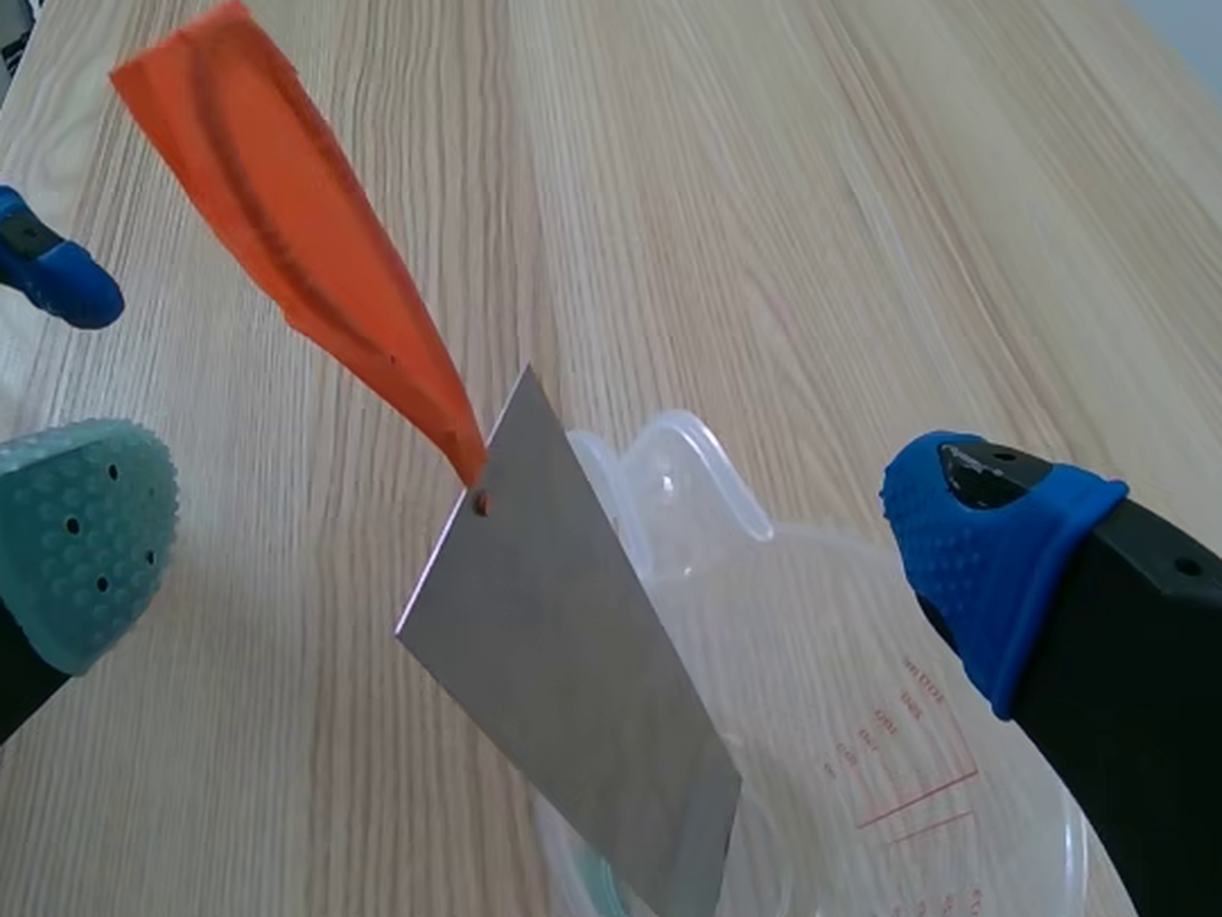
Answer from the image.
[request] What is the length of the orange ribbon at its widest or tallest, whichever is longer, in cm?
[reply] 6.0
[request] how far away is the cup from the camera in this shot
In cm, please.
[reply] 19.6
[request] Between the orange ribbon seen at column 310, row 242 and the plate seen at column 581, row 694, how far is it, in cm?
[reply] 8.6
